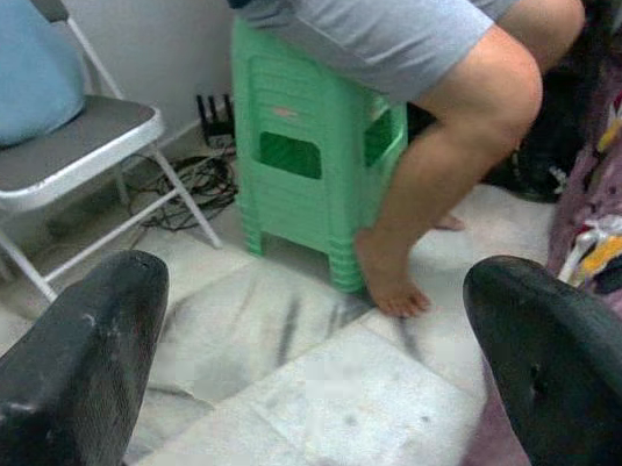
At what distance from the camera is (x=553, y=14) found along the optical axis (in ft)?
2.53

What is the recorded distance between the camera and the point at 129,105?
98.1 centimetres

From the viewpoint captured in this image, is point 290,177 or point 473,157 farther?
point 290,177

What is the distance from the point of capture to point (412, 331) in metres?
0.97

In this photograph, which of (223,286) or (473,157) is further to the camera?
(223,286)

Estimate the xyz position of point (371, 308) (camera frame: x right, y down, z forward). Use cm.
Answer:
(12.8, 16.3, 101.9)

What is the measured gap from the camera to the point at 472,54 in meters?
0.61

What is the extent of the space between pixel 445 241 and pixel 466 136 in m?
0.53

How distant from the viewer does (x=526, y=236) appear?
1129 mm

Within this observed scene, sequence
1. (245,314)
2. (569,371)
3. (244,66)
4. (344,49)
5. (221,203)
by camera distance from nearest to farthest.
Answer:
(569,371)
(344,49)
(244,66)
(245,314)
(221,203)

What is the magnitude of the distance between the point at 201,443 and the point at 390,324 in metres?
0.43

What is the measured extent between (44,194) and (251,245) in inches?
18.97

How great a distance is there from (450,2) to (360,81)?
156 mm

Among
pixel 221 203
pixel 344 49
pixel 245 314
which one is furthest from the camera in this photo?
pixel 221 203

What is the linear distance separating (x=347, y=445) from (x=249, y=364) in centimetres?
24.9

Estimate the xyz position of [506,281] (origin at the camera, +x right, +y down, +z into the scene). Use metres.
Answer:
(0.036, 0.009, 0.088)

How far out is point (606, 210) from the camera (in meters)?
0.69

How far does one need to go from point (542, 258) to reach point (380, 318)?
0.40 m

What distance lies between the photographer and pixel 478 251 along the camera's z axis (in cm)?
110.8

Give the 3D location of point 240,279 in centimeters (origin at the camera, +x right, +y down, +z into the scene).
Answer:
(-16.7, 11.0, 110.3)

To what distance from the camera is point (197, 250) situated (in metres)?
1.19

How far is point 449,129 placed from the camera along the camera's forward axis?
665mm

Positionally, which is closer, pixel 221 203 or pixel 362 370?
pixel 362 370
